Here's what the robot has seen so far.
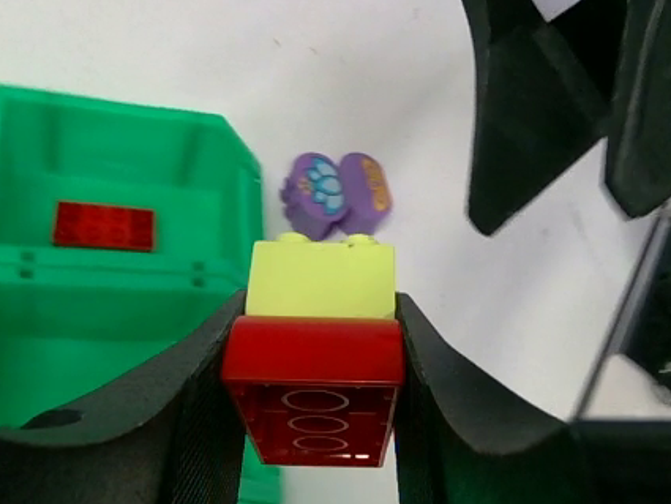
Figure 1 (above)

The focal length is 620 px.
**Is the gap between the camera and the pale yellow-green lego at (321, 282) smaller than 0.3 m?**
Yes

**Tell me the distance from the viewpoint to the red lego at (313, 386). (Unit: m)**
0.115 m.

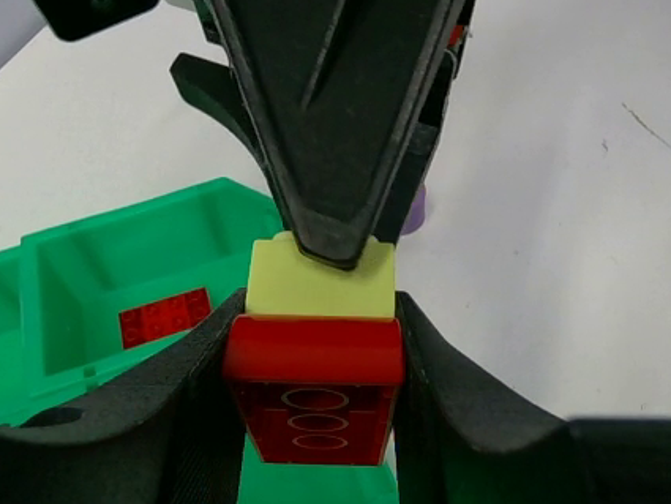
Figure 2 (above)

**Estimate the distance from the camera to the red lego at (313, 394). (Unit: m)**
It's about 0.120 m away.

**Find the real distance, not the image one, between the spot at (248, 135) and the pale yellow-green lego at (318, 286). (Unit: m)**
roughly 0.088 m

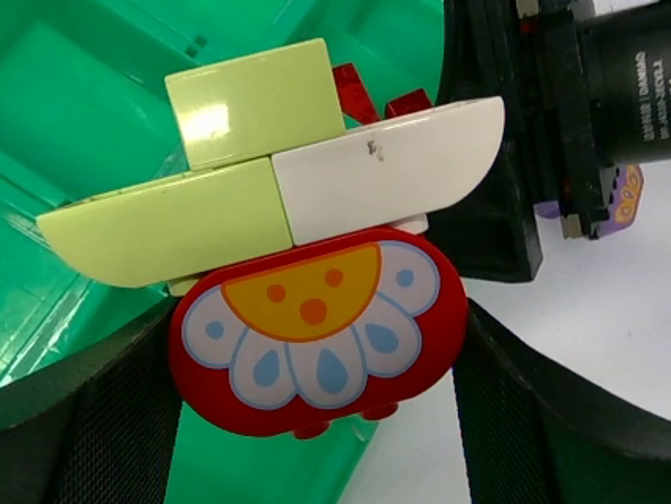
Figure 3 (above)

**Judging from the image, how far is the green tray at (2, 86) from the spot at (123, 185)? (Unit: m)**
About 0.101 m, straight-line.

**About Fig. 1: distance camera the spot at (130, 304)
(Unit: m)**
Approximately 0.354 m.

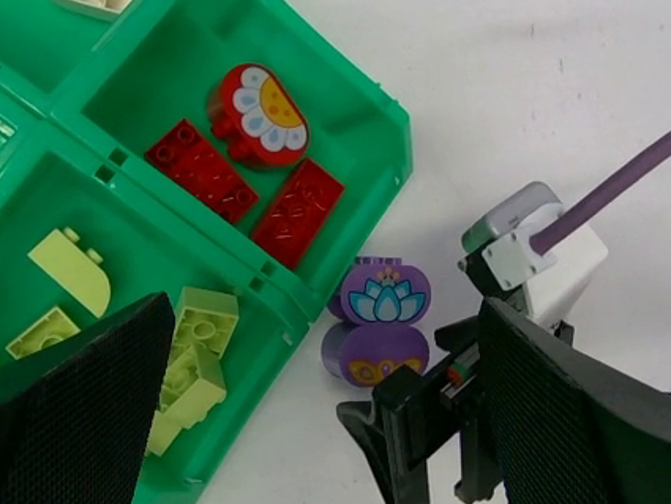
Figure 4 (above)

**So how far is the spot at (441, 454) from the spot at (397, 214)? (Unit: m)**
Somewhere around 0.173 m.

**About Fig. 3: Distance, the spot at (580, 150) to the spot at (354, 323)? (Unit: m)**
Somewhere around 0.118 m.

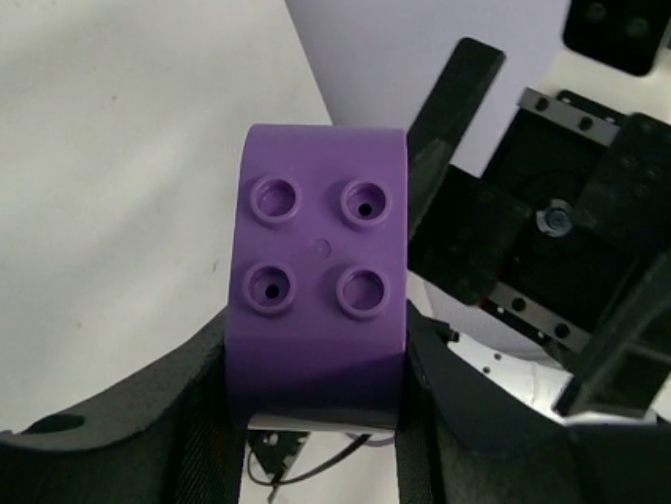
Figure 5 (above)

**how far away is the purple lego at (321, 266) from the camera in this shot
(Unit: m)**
Roughly 0.110 m.

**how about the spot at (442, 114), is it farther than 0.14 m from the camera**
Yes

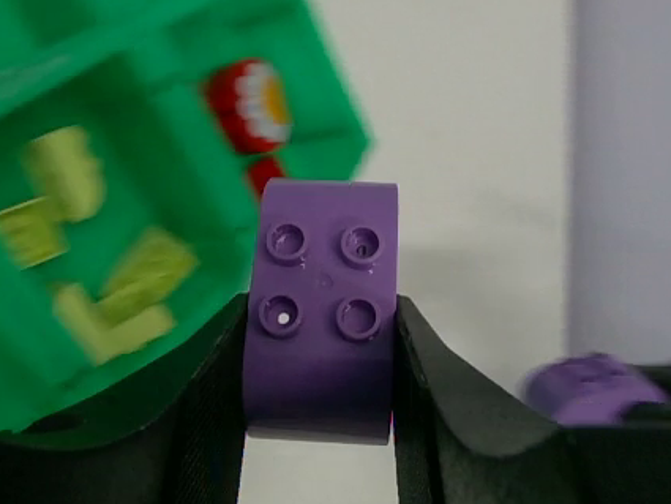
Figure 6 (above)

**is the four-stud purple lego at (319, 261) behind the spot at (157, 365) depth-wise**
Yes

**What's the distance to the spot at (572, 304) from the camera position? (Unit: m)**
I'd say 0.773 m.

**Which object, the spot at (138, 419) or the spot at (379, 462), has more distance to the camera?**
The spot at (379, 462) is the farther one.

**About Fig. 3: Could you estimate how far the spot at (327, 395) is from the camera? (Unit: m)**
That's 0.129 m.

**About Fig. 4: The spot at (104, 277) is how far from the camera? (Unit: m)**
That's 0.323 m.

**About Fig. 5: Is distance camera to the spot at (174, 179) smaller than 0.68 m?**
Yes

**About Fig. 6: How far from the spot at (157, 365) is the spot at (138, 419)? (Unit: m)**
About 0.023 m, straight-line.

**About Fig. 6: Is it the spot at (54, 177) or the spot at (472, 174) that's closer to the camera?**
The nearer one is the spot at (54, 177).

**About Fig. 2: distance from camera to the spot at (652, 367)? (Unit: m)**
The spot at (652, 367) sits about 0.408 m away.

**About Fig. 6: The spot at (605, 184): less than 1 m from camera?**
Yes

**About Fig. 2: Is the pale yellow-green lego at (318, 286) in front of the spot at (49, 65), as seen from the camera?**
Yes

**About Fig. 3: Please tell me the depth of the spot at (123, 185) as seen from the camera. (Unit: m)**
About 0.400 m from the camera.

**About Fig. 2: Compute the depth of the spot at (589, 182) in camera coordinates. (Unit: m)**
That's 0.497 m.

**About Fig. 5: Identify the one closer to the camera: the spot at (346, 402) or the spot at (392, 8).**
Pretty sure it's the spot at (346, 402).

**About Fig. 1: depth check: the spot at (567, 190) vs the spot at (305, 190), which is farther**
That's the spot at (567, 190).

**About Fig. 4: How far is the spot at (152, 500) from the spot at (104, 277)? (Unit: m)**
Straight line: 0.113 m.

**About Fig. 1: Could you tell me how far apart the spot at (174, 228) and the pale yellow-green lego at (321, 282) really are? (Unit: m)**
About 0.338 m apart.

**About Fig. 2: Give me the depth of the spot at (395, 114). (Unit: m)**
About 0.129 m.

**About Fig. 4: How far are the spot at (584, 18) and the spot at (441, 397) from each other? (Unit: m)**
It's about 0.369 m.

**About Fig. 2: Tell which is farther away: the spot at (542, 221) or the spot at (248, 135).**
Farther: the spot at (542, 221)

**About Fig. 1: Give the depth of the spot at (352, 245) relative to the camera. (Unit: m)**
The spot at (352, 245) sits about 0.137 m away.

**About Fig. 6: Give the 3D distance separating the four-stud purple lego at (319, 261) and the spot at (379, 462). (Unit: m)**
That's roughly 0.436 m.

